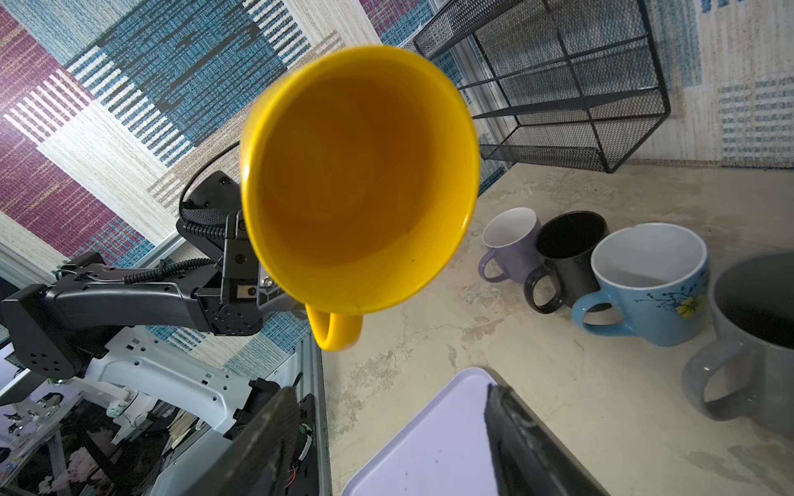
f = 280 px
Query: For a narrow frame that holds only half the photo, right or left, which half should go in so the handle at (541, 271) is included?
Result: Right
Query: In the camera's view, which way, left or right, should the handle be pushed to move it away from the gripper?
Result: Right
